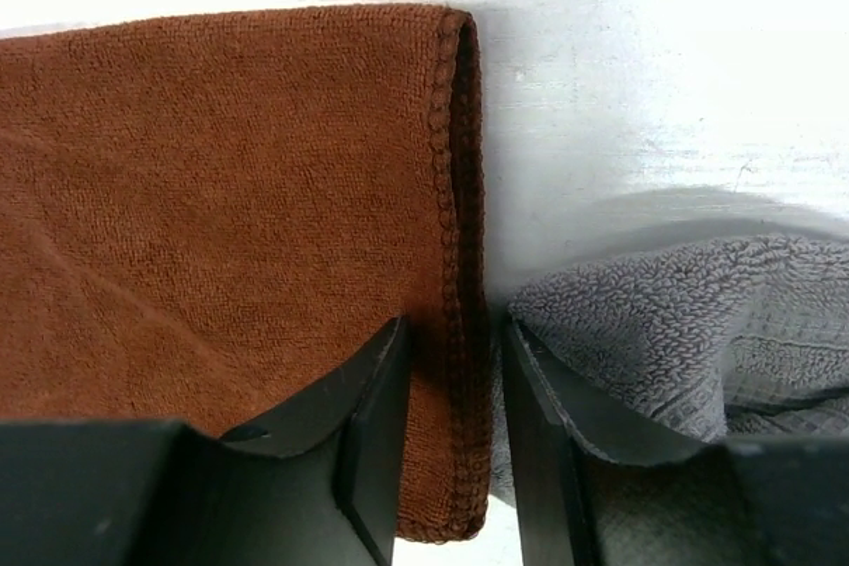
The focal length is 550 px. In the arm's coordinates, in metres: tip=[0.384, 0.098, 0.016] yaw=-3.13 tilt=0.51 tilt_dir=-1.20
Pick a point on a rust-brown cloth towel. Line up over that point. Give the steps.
Rust-brown cloth towel: pixel (235, 191)
Where the gripper would land: (455, 330)
Gap right in the image ≈ -0.060 m
Gap up in the image ≈ 0.036 m
Image right, in the arm's axes = (cos(yaw), sin(yaw)) = (cos(-3.13), sin(-3.13)) = (-1.000, -0.012)
Image up, in the arm's axes = (-sin(yaw), cos(yaw)) = (0.012, -1.000)
Move = gap right · image right + gap up · image up = -0.060 · (-1.000, -0.012) + 0.036 · (0.012, -1.000) = (0.060, -0.035) m
Target = tip + move = (0.384, 0.098) + (0.060, -0.035) = (0.444, 0.063) m
Length of the move = √(0.060² + (-0.035)²) = 0.069 m
Lined up to begin with (within 0.02 m)? 0.069 ≥ 0.02, so no
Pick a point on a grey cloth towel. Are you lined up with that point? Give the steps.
Grey cloth towel: pixel (765, 333)
Where the gripper would land: (455, 330)
Gap right in the image ≈ 0.074 m
Gap up in the image ≈ 0.011 m
Image right, in the arm's axes = (cos(yaw), sin(yaw)) = (cos(-3.13), sin(-3.13)) = (-1.000, -0.012)
Image up, in the arm's axes = (-sin(yaw), cos(yaw)) = (0.012, -1.000)
Move = gap right · image right + gap up · image up = 0.074 · (-1.000, -0.012) + 0.011 · (0.012, -1.000) = (-0.074, -0.012) m
Target = tip + move = (0.384, 0.098) + (-0.074, -0.012) = (0.310, 0.086) m
Length of the move = √((-0.074)² + (-0.012)²) = 0.075 m
Lined up (within 0.02 m)? 0.075 ≥ 0.02, so no
